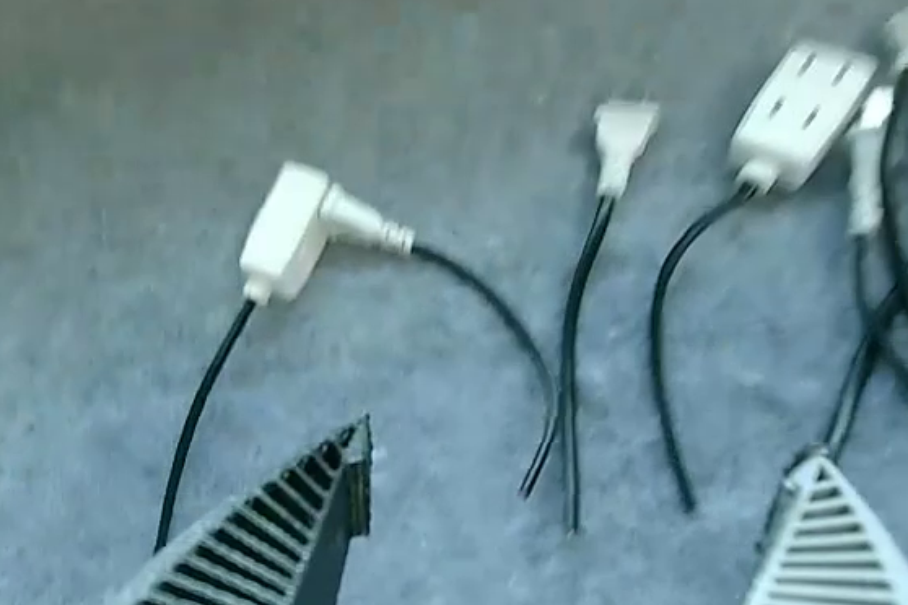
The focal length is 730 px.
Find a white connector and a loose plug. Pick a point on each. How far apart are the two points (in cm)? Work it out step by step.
White connector: pixel (288, 233), depth: about 27.8 cm
Loose plug: pixel (624, 134), depth: about 27.4 cm
Offset across the image: about 13.0 cm
Depth offset = 27.8 - 27.4 = 0.4 cm
Total distance = sqrt(offset across the image^2 + depth offset^2) = sqrt(13.0^2 + 0.4^2) = 13.0 cm
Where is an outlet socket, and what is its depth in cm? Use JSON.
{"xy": [806, 103], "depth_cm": 24.9}
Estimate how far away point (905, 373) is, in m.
0.22
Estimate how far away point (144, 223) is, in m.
0.33
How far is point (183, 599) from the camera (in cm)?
9.0
